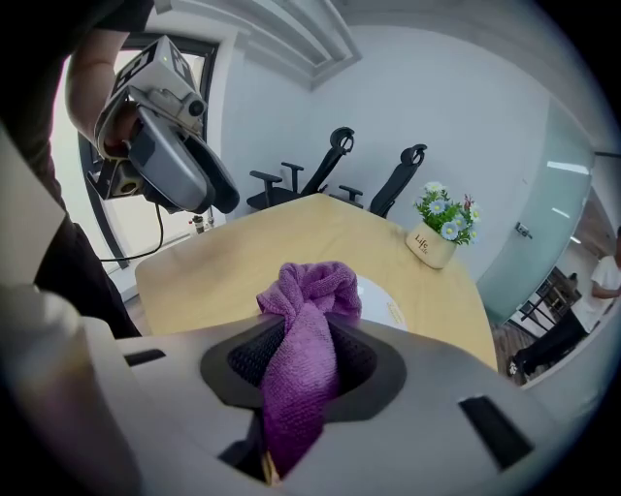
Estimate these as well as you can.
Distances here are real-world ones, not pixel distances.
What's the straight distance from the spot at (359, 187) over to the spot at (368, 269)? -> 1364 millimeters
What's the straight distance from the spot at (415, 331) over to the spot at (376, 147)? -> 1508 millimeters
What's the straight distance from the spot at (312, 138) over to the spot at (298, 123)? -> 228 millimeters
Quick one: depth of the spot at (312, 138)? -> 1432 millimeters
